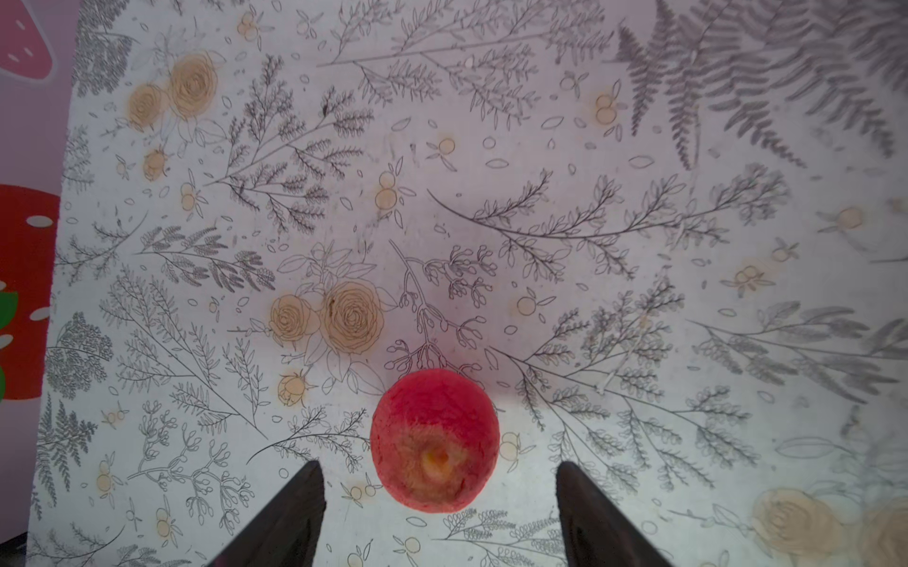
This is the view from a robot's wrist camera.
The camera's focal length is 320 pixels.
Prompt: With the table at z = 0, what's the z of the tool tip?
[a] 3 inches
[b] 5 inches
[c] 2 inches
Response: a

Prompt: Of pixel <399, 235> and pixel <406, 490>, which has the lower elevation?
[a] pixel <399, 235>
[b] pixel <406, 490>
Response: a

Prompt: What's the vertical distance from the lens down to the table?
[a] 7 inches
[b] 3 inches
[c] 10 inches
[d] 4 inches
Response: a

